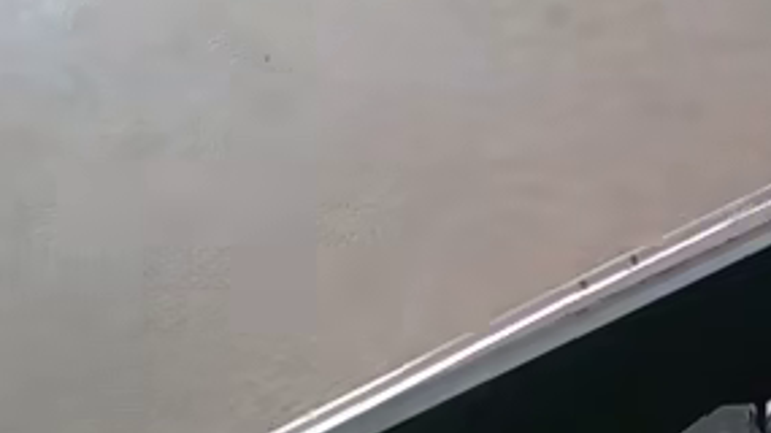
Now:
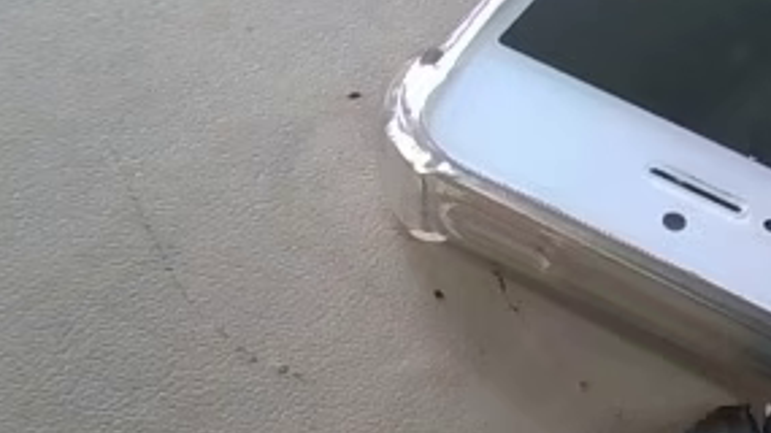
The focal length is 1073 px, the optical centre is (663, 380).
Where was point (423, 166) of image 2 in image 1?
moved
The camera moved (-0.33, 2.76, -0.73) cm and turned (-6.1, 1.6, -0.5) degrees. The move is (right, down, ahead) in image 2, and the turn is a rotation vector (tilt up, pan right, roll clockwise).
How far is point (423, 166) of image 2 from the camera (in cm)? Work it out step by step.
Match in image 1: it moved, so can't triangulate
Estimated depth ≈ 9.5 cm
